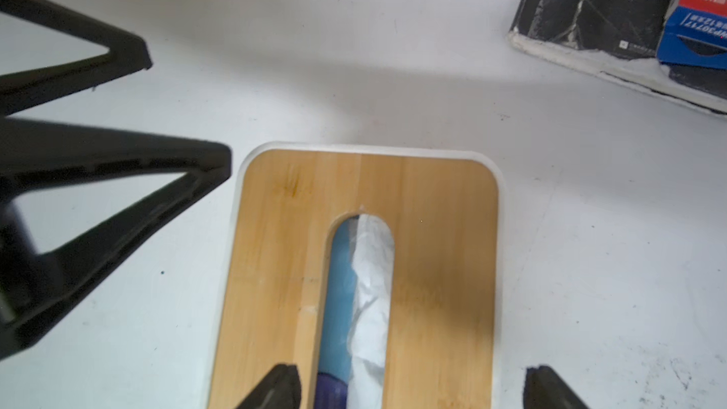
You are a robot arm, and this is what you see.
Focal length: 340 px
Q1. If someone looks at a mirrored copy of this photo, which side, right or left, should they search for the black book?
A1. left

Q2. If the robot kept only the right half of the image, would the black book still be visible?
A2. yes

